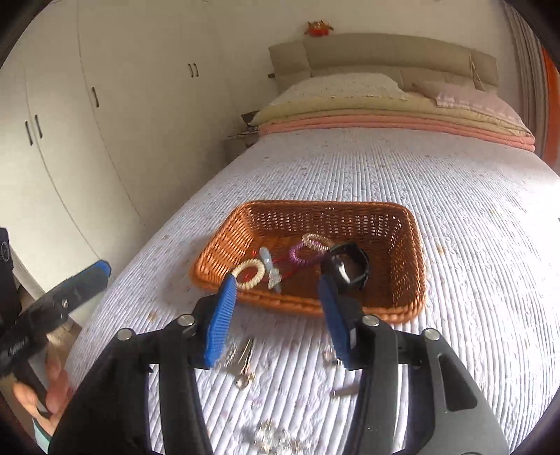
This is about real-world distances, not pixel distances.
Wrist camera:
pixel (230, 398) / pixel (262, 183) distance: 20.0 in
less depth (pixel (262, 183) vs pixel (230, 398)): Pixel (230, 398)
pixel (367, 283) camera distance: 10.3 in
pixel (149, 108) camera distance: 38.7 in
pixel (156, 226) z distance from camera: 46.1 in
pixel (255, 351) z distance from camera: 9.0 in
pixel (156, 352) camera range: 2.5 in
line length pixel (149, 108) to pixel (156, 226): 29.1 in
